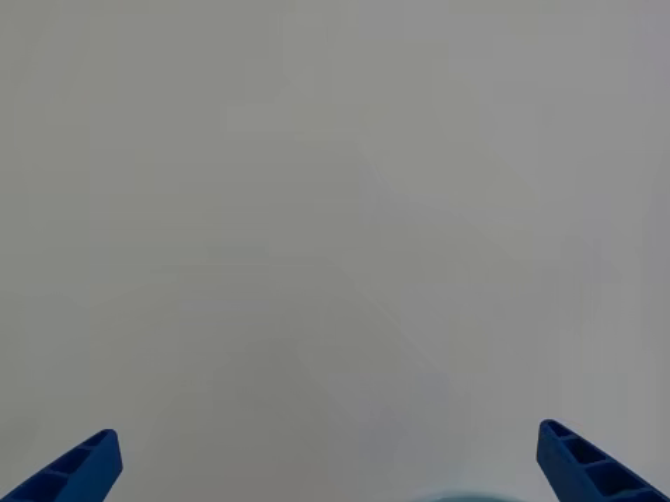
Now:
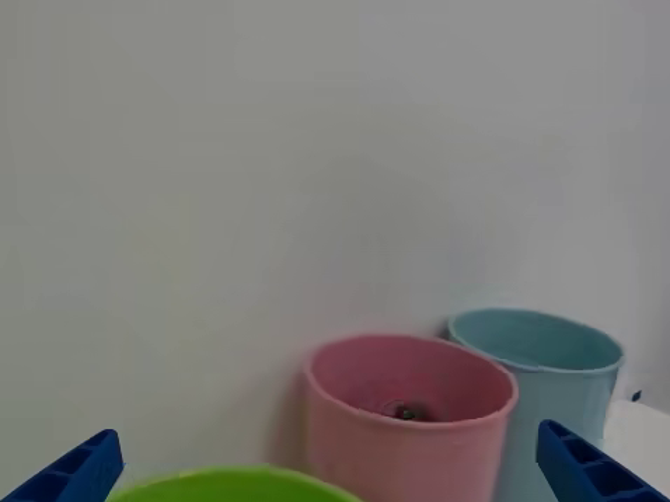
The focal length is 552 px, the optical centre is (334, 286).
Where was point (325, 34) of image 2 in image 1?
[222, 107]
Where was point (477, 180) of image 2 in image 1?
[460, 324]
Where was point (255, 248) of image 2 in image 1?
[67, 434]
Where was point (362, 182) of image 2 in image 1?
[273, 330]
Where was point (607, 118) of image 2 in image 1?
[649, 245]
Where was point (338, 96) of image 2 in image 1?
[238, 201]
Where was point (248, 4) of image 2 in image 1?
[75, 49]
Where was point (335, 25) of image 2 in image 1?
[241, 95]
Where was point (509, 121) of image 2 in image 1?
[514, 245]
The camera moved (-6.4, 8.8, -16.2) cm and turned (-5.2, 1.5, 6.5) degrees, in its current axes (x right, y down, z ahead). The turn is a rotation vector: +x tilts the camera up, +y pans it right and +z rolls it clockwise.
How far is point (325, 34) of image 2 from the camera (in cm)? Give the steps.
Match in image 1: (222, 107)
Lens distortion: small
With the camera's turn undone = (222, 107) rotated by (5.2, -1.5, -6.5) degrees = (180, 64)
Disparity in x = 180 - 325 = -145 px
Pixels from centre = 180 - 334 = -154 px
Depth = (focal length * move right - pixels from centre * move ahead) / disparity = (552 * (-6.4) - (-154) * (-16.2)) / (-145) = (-3532.8 - 2494.8) / (-145) = -6027.6 / (-145) = 41.6 cm
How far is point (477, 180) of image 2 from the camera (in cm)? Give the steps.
Match in image 1: (460, 324)
Lens distortion: small
With the camera's turn undone = (460, 324) rotated by (5.2, -1.5, -6.5) degrees = (445, 260)
Disparity in y = 260 - 180 = 80 px
Pixels from centre = 260 - 286 = -26 px
Depth = (focal length * move down - pixels from centre * move ahead) / disparity = (552 * 8.8 - (-26) * (-16.2)) / 80 = (4857.6 - 421.2) / 80 = 4436.4 / 80 = 55.5 cm
